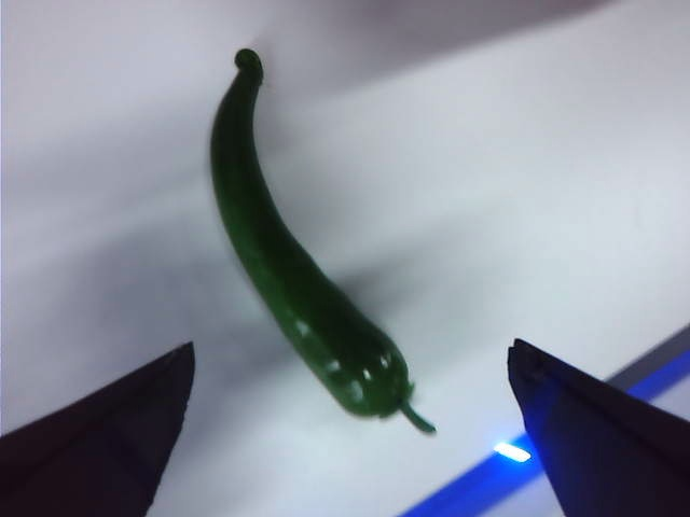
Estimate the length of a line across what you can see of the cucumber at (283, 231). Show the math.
Actual size ≈ 13.9 cm
Edges: (221, 101), (373, 417)
Size in pixels = √((373 - 221)² + (417 - 101)²) = 351 px
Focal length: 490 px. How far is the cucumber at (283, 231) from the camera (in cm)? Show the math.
Depth = focal length × actual size / size in pixels = 490 × 13.9 / 351 = 19.4 cm
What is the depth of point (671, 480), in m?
0.053
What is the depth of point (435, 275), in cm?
22.7
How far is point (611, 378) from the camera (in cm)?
24.7
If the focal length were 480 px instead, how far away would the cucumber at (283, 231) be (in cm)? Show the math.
Depth = focal length × actual size / size in pixels = 480 × 13.9 / 351 = 19.0 cm
